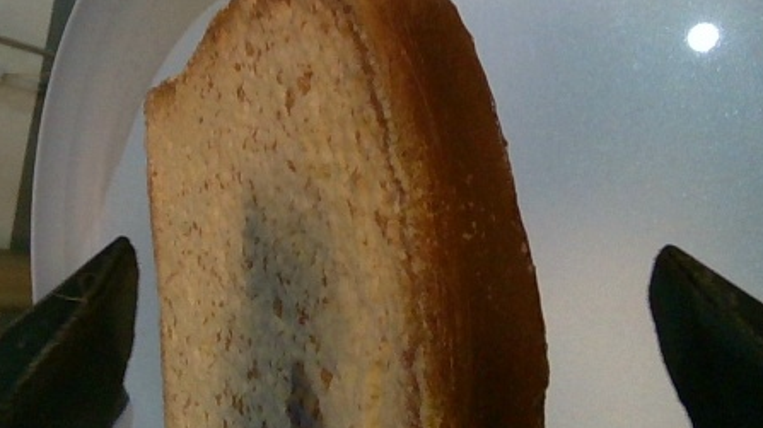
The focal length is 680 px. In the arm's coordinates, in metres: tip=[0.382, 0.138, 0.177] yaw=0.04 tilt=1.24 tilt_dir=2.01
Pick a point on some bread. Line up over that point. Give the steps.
Bread: at (350, 318)
Where the gripper would land: (391, 265)
Error right in the picture ≈ 0.001 m
Error up in the picture ≈ -0.009 m
Picture right, in the arm's axes = (cos(yaw), sin(yaw)) = (cos(0.04), sin(0.04)) = (0.999, 0.040)
Picture up, in the arm's axes = (-sin(yaw), cos(yaw)) = (-0.040, 0.999)
Move = error right * picture right + error up * picture up = 0.001 * (0.999, 0.040) + (-0.009) * (-0.040, 0.999) = (0.001, -0.009) m
Target = tip + move = (0.382, 0.138) + (0.001, -0.009) = (0.383, 0.129) m
Length of the move = sqrt(0.001^2 + (-0.009)^2) = 0.009 m
Lined up already (within 0.02 m)? 0.009 < 0.02, so yes
